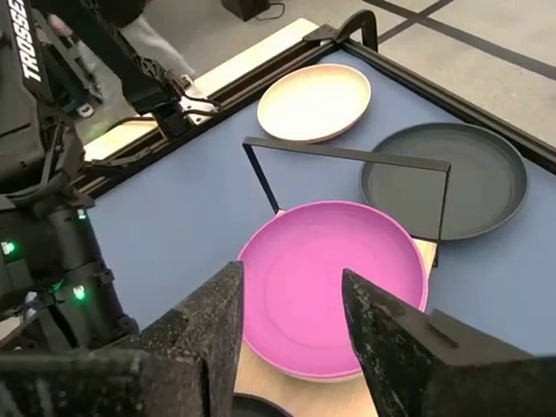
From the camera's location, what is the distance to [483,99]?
172.0 centimetres

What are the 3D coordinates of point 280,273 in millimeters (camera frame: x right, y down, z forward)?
(2, 72, 412)

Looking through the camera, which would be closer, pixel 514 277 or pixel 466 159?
pixel 514 277

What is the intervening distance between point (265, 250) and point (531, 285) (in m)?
0.283

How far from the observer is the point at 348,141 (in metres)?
0.601

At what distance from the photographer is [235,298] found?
0.276ft

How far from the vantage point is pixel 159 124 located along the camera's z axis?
0.691 meters

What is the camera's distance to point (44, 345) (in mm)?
233

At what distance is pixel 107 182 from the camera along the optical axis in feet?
2.228

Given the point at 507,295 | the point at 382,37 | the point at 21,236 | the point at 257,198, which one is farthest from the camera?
the point at 382,37

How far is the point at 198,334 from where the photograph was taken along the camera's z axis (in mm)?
64

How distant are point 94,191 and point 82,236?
47.3 centimetres

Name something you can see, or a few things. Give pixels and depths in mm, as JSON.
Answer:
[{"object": "purple plate", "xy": [331, 278], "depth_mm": 394}, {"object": "dark plate", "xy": [459, 178], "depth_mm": 501}]

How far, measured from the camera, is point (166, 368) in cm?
4.3

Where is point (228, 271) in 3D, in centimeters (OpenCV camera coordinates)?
(-1.3, 1.7, 9.9)

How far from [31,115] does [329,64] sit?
552mm

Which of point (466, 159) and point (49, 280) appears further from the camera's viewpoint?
point (466, 159)

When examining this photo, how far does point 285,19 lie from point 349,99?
7.455ft
